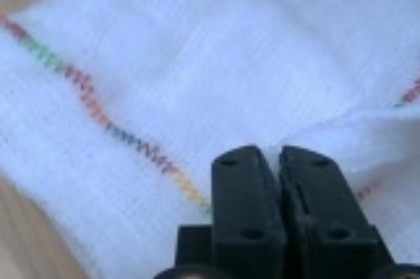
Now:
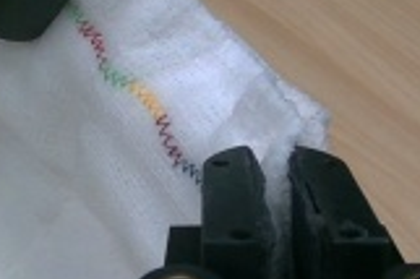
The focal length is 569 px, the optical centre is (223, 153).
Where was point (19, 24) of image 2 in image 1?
moved
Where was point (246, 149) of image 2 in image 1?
moved
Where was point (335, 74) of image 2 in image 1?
out of view
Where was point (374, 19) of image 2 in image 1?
out of view
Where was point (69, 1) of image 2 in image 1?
out of view
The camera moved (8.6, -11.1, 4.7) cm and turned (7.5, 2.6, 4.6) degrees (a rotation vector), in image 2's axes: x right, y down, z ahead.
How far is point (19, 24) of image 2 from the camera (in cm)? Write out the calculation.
Match in image 1: it moved, so can't triangulate
Estimated depth ≈ 13.1 cm
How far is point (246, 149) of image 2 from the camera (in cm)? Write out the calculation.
Match in image 1: it moved, so can't triangulate
Estimated depth ≈ 9.6 cm
